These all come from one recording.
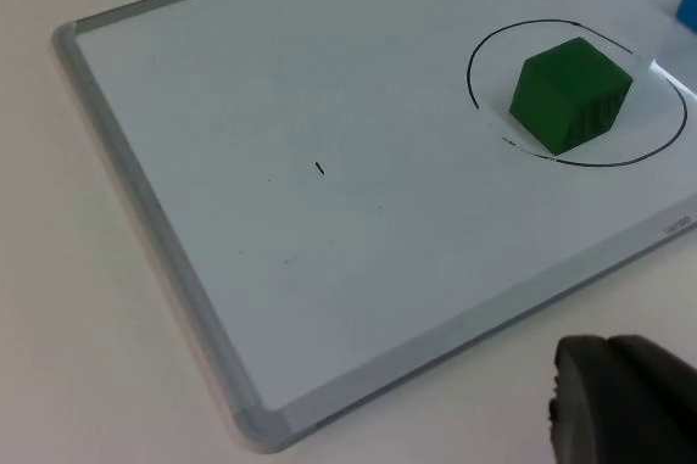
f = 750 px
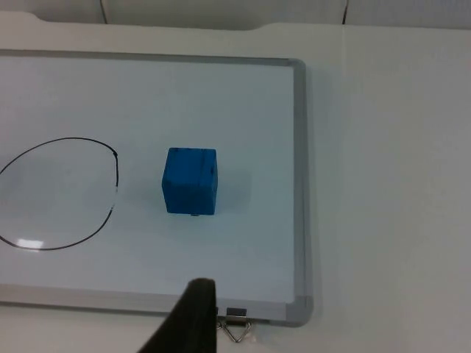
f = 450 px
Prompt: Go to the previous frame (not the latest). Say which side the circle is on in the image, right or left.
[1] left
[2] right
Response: 2

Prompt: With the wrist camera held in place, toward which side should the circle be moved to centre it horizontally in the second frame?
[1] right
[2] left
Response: 1

